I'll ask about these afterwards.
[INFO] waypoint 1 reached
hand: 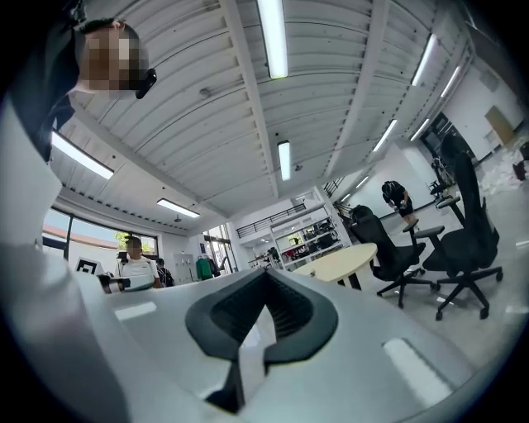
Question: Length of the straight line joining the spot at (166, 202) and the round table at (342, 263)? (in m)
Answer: 2.88 metres

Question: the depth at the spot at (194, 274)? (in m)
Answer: 3.42 metres

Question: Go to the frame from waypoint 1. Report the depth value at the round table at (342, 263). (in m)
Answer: 0.91 metres

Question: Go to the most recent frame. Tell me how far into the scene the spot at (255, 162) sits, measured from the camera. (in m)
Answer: 2.55 metres

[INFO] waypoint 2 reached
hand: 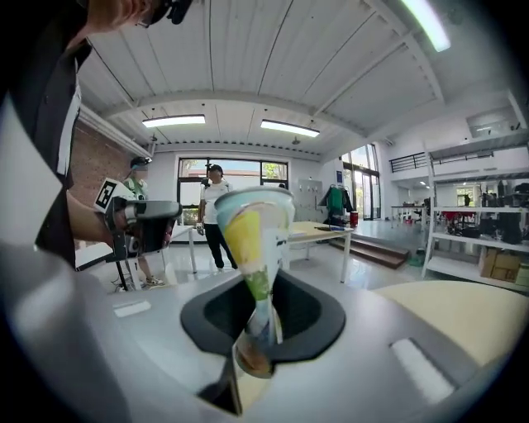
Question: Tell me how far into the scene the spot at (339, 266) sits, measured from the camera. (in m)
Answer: 1.89 metres

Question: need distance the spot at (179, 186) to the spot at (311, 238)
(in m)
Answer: 3.86 metres

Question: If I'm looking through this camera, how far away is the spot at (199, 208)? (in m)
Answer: 1.68 metres

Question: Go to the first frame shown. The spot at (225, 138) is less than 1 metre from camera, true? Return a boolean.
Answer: false

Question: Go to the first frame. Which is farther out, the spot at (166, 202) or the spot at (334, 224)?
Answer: the spot at (334, 224)

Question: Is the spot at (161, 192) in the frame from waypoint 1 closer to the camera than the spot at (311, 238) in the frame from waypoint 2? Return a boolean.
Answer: false

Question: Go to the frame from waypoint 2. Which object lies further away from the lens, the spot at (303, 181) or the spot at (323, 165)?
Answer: the spot at (323, 165)

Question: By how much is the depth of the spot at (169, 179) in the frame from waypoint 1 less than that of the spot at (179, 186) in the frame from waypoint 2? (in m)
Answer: 1.30 metres

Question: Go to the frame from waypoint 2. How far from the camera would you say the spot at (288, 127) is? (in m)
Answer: 2.07 metres

